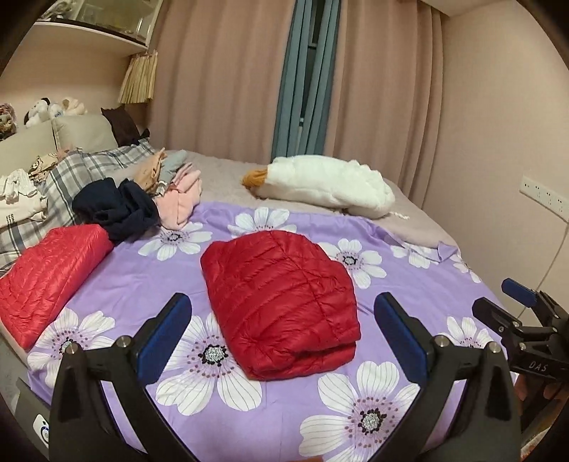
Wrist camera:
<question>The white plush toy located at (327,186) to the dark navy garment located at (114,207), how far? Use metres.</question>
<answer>0.787 m.</answer>
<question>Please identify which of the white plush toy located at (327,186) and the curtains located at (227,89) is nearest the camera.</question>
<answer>The white plush toy.</answer>
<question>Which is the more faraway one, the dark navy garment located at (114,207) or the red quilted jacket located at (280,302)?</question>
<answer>The dark navy garment.</answer>
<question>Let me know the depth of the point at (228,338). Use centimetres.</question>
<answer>34.7 cm.</answer>
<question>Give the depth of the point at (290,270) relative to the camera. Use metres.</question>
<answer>0.385 m.</answer>
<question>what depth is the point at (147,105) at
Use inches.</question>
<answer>47.3 in.</answer>
